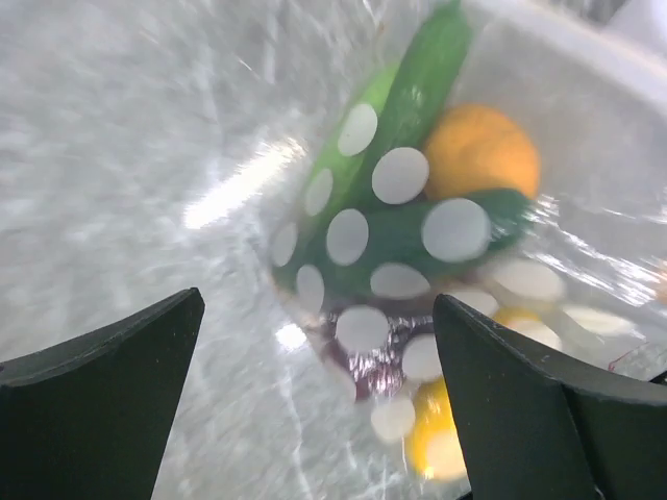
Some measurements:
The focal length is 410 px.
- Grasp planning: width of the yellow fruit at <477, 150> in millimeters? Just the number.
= 55
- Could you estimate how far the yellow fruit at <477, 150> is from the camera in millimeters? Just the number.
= 196
